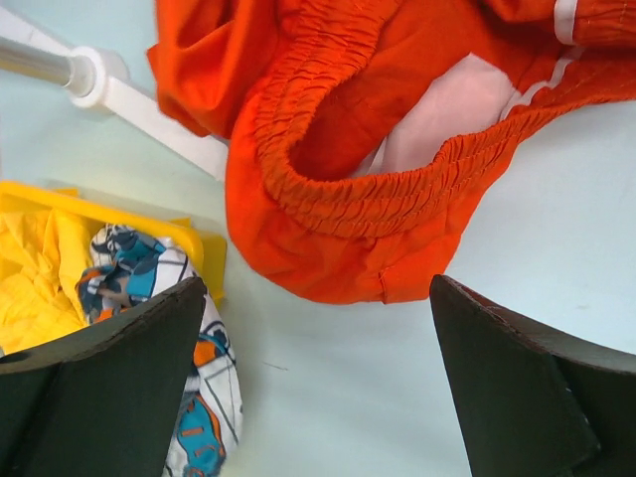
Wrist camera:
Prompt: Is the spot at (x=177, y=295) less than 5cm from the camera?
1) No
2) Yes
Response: 1

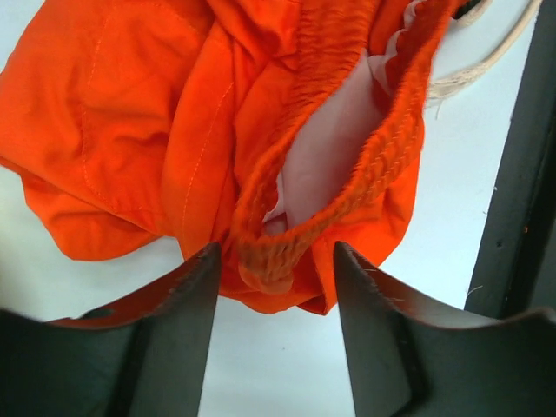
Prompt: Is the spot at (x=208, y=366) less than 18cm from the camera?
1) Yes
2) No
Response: 2

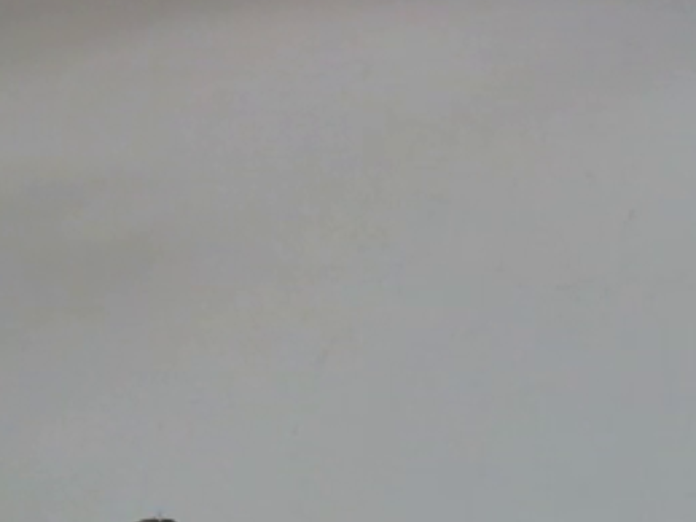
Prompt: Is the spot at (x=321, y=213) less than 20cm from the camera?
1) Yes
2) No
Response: 2

